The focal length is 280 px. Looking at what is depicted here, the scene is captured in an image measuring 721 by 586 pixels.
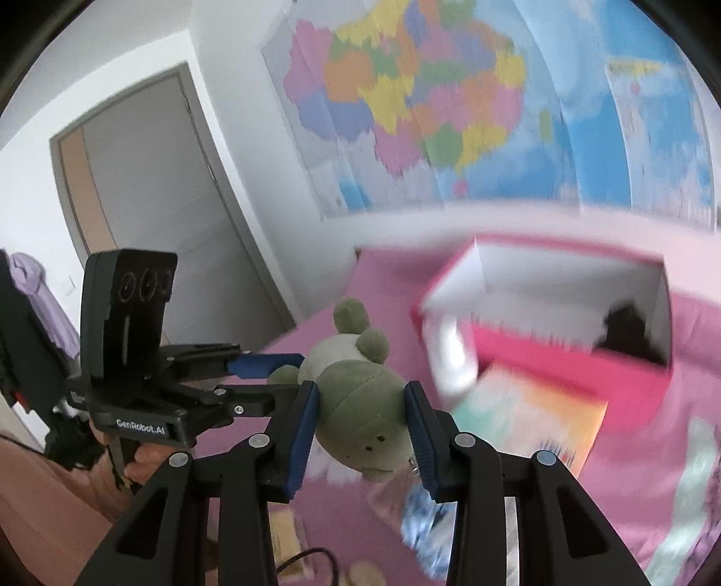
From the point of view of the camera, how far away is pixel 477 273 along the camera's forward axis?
394 mm

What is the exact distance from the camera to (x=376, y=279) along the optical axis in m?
0.608

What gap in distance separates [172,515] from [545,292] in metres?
0.430

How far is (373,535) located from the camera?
185mm

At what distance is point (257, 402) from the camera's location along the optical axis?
0.125 metres

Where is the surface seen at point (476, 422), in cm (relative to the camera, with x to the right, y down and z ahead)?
(9.0, 8.4, 19.5)

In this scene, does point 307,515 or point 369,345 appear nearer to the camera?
point 369,345

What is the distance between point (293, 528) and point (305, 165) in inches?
31.79

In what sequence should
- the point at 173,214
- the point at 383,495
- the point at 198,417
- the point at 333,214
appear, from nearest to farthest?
the point at 198,417, the point at 383,495, the point at 333,214, the point at 173,214

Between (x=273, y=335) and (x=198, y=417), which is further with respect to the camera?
(x=273, y=335)

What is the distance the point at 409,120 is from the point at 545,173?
0.241 metres

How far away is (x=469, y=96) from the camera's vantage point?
275mm

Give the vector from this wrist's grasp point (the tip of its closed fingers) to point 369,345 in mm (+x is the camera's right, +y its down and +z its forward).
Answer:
(2, -22, 12)

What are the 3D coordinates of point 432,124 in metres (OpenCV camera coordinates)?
(0.110, -0.303, 0.353)

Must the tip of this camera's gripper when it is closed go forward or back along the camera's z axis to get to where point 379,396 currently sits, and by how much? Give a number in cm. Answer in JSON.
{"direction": "back", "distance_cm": 2.0}

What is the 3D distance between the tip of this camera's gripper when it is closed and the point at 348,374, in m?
0.020

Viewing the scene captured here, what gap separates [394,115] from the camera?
39.2 centimetres

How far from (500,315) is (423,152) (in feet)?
0.962

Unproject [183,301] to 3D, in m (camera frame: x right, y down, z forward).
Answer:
(-0.886, -0.071, 1.160)

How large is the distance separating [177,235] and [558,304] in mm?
1445

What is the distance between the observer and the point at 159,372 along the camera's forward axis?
0.112 metres

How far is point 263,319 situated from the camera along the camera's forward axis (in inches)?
57.33

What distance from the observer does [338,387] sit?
0.369 ft

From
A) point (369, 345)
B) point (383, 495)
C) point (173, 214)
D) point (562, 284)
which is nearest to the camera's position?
point (369, 345)

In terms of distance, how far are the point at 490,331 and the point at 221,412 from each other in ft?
0.699

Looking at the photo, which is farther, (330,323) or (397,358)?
(330,323)

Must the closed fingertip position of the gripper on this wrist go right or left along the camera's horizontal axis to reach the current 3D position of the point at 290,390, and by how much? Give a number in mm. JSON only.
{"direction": "left", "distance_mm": 38}
